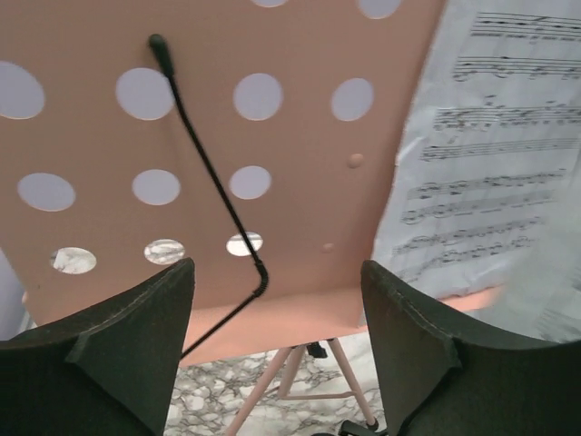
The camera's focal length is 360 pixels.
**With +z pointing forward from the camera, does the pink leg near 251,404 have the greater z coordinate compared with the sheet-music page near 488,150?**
Yes.

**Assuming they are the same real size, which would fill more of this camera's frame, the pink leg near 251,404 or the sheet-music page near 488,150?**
The sheet-music page.

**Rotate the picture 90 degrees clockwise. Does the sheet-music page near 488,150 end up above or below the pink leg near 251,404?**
Below.

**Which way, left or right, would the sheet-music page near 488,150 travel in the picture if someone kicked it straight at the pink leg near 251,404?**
Left.

